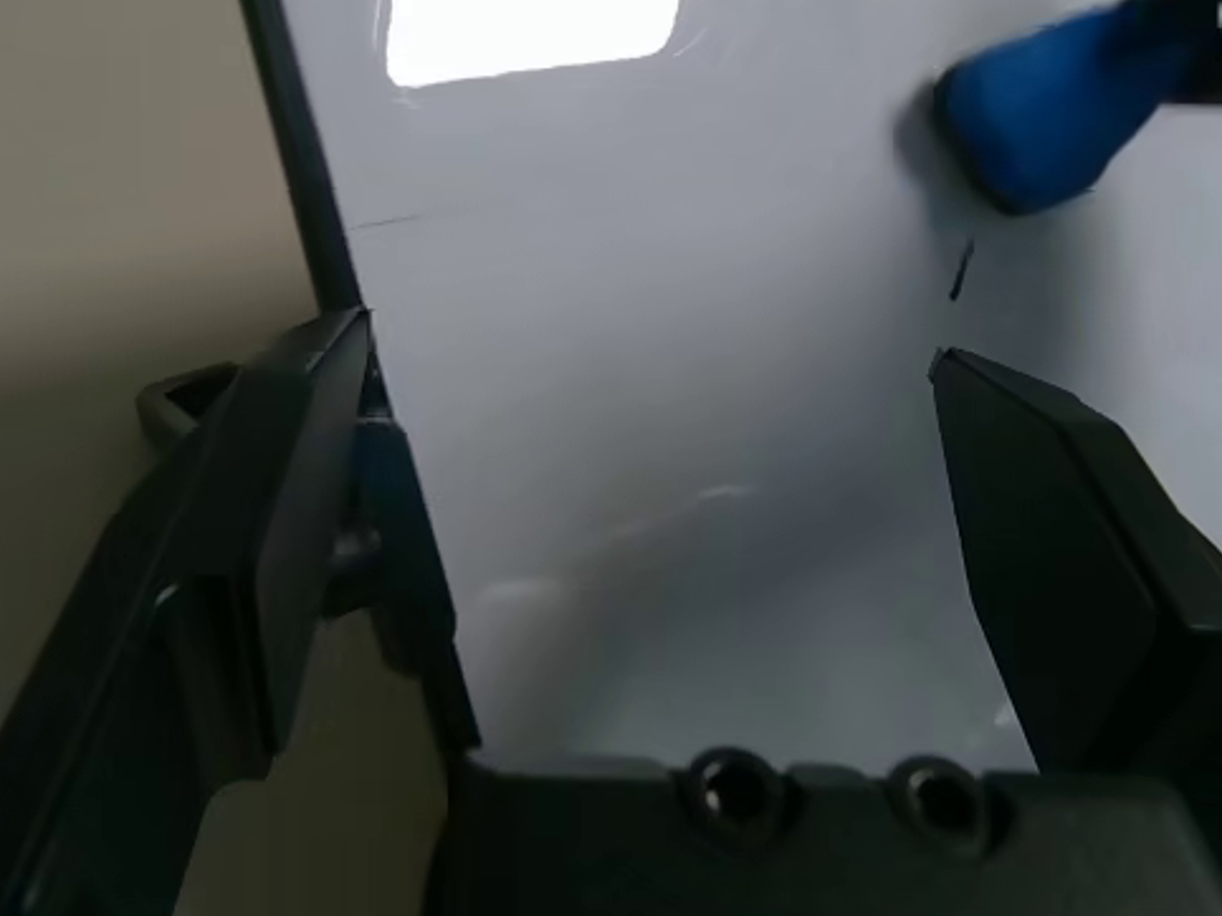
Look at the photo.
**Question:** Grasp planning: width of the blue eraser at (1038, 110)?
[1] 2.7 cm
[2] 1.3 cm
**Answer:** [1]

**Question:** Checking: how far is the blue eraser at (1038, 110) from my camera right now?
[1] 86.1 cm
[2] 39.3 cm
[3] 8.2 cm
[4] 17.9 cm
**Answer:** [4]

